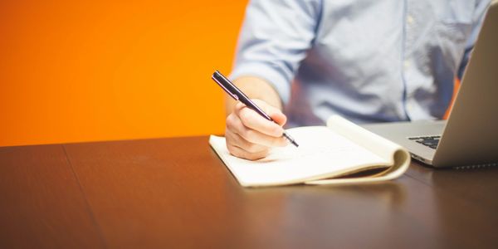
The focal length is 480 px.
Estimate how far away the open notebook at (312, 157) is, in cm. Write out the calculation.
Edge pixels: (217, 155), (402, 147)
Real span ≈ 24.0 cm
Apparent span = sqrt((402 - 217)^2 + (155 - 147)^2) = 185 px
Depth = focal length * real span / apparent span = 480 * 24.0 / 185 = 62.3 cm
